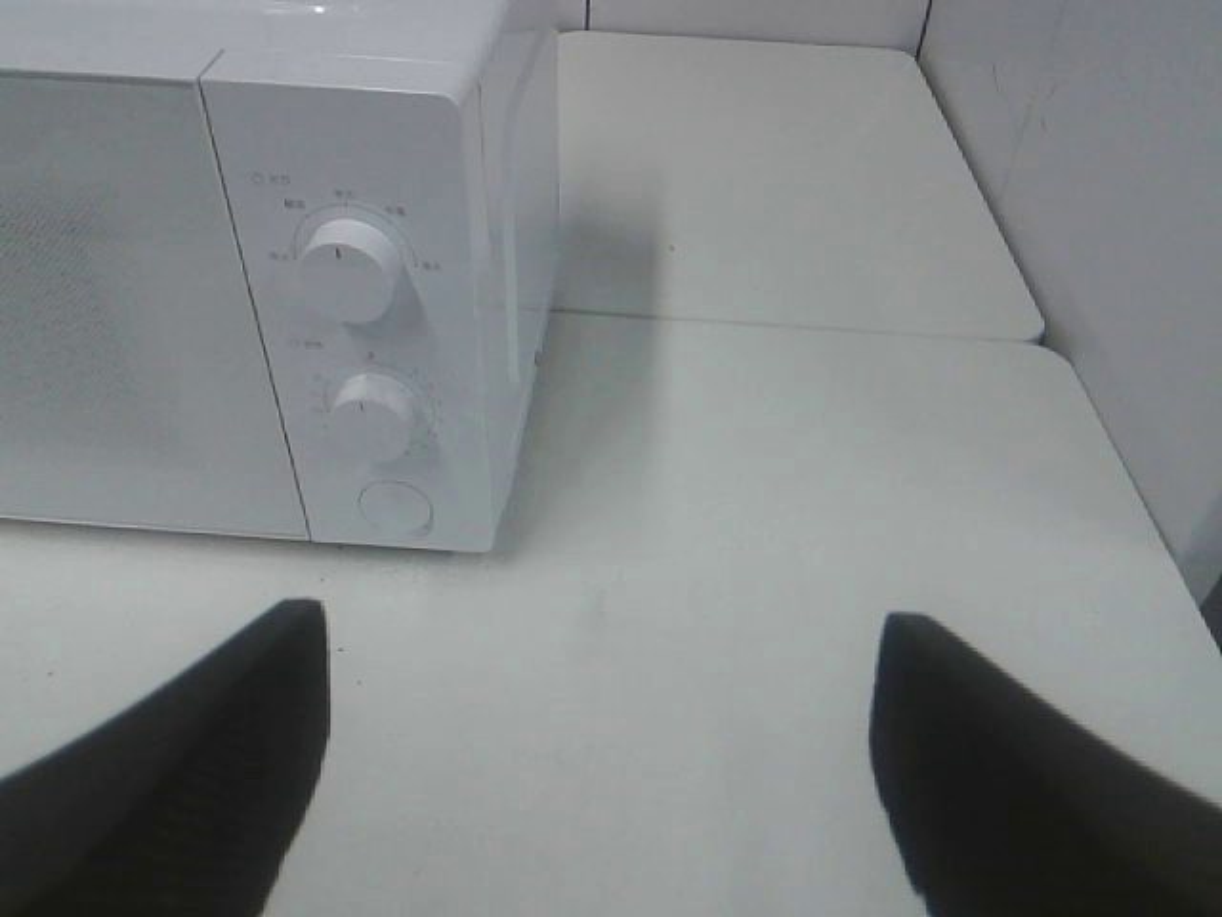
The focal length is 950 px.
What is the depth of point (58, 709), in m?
0.421
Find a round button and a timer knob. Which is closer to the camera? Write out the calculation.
Round button: pixel (396, 507), depth: about 45.7 cm
Timer knob: pixel (350, 268), depth: about 35.6 cm
Compare the depths: 35.6 < 45.7
Closer: timer knob
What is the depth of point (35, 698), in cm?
42.5
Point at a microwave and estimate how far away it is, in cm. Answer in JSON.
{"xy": [277, 209], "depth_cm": 35.8}
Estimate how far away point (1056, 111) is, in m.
0.682
